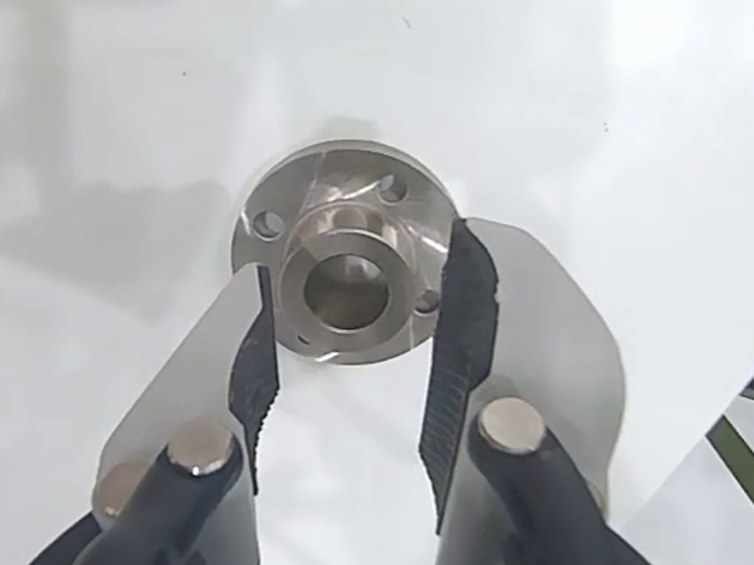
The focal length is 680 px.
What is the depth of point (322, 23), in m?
0.145
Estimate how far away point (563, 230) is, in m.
0.163
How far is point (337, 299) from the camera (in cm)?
15.3
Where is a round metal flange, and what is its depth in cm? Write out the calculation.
Position in the image: (347, 227)
Endpoints: (321, 359), (359, 141)
Apparent size = √((359 - 321)² + (359 - 141)²) = 221 px
Physical size ≈ 5.0 cm
Depth = focal length · physical size / apparent size = 680 · 5.0 / 221 = 15.4 cm
